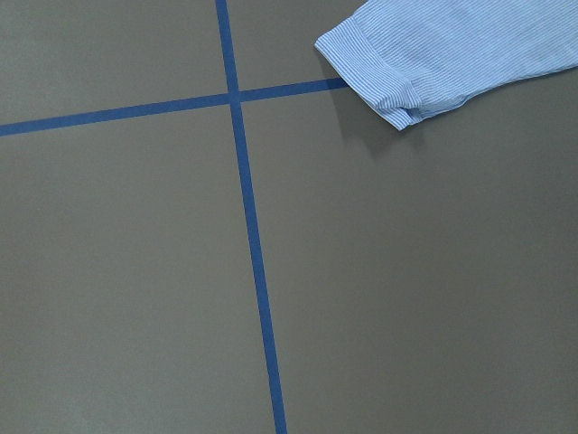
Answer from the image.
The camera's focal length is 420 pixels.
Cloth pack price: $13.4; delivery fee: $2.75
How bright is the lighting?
Fairly dim
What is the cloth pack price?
$13.4
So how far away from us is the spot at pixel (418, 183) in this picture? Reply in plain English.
The spot at pixel (418, 183) is at a depth of 386 millimetres.
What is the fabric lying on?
A grey-brown surface
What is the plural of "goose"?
Geese
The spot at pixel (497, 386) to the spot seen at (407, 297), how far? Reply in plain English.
The direct distance between the spot at pixel (497, 386) and the spot seen at (407, 297) works out to 117 millimetres.
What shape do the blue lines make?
They form a cross.
